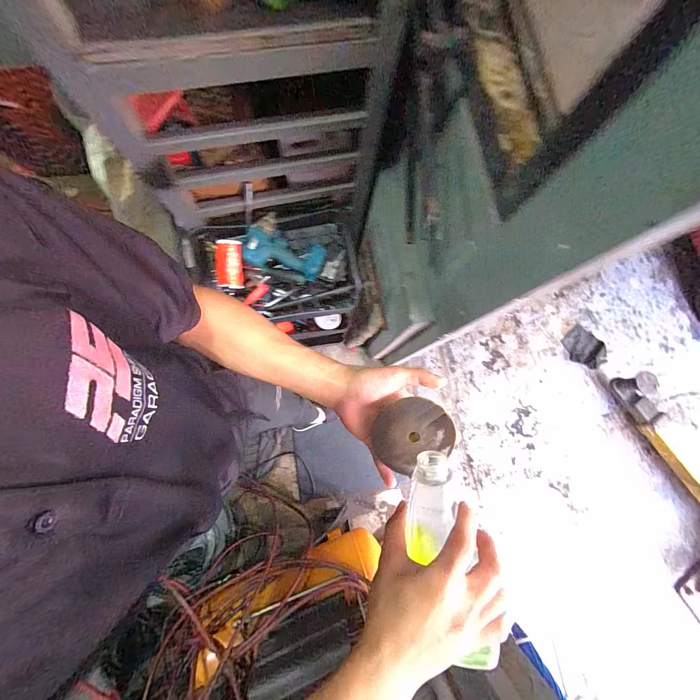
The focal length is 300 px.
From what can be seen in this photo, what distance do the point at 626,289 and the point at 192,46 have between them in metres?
1.939

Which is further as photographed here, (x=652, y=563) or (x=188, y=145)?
(x=652, y=563)

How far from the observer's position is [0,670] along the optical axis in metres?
0.163

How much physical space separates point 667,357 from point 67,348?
7.096 ft

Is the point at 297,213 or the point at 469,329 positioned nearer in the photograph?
the point at 297,213

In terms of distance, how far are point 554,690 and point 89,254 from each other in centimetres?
132.1

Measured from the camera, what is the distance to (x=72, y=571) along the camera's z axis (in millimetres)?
192

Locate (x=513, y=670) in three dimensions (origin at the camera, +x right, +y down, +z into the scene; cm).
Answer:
(44.7, 87.3, 83.0)

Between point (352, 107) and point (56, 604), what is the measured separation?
2.437 feet

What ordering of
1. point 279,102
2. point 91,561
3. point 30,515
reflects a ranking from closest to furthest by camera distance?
point 30,515
point 91,561
point 279,102

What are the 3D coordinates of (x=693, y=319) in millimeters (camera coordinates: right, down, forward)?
(1738, -155, 1539)

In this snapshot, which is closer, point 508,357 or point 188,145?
point 188,145

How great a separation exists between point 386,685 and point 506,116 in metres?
0.647

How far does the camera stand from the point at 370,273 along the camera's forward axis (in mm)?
941

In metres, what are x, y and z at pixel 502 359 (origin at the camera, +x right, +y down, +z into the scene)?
(0.729, 0.045, 1.457)

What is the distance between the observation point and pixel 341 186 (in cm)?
77.3

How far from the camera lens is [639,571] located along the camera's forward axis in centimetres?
134.6

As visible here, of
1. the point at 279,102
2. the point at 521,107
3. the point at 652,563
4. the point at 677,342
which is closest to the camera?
the point at 521,107

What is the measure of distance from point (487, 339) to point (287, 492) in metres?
1.135

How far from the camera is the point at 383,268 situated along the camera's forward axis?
93.6 cm

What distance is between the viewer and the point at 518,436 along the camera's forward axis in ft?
4.593

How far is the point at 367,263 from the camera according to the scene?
955 millimetres

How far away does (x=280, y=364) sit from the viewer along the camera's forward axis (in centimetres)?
38.5
